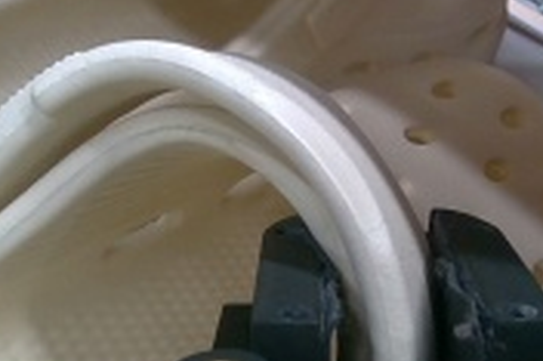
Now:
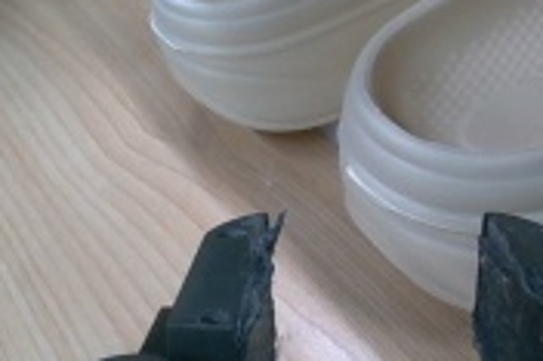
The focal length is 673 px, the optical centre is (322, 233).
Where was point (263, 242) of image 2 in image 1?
on the gripper
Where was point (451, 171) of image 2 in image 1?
out of view
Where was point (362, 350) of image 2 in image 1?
out of view
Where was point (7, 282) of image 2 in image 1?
out of view
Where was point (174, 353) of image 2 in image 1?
on the gripper
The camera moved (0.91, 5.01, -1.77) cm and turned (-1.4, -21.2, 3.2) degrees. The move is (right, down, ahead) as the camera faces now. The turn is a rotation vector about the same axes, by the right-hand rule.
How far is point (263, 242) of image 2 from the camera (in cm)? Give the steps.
Same point in image 1: it moves with the camera, so can't triangulate
Depth by eye ≈ 9.6 cm
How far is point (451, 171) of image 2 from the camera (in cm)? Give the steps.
Same point in image 1: out of view, so can't triangulate
Depth by eye ≈ 14.8 cm
